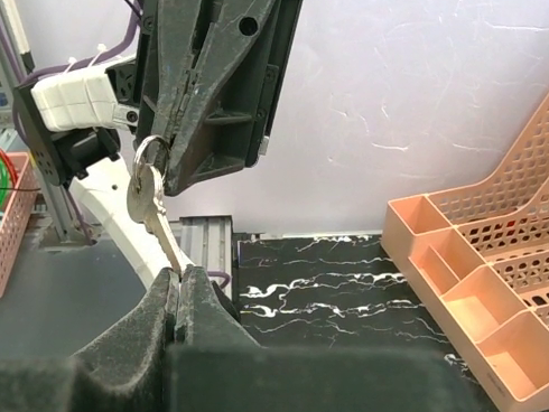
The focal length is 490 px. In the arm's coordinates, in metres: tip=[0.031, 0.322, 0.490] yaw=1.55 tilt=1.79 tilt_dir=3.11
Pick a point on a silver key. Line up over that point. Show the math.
Silver key: at (145, 194)
Going straight down, the gripper lands: below the picture
Gap right in the picture: about -0.013 m
Gap up in the picture: about 0.031 m
Picture right, in the arm's axes = (cos(yaw), sin(yaw)) = (cos(1.55), sin(1.55)) = (0.021, 1.000)
Picture up, in the arm's axes = (-sin(yaw), cos(yaw)) = (-1.000, 0.021)
Move = gap right * picture right + gap up * picture up = -0.013 * (0.021, 1.000) + 0.031 * (-1.000, 0.021) = (-0.031, -0.012) m
Target = tip + move = (0.031, 0.322) + (-0.031, -0.012) = (0.000, 0.310) m
Length of the move = sqrt((-0.031)^2 + (-0.012)^2) = 0.033 m
Lined up to begin with (within 0.02 m)? 0.033 >= 0.02, so no
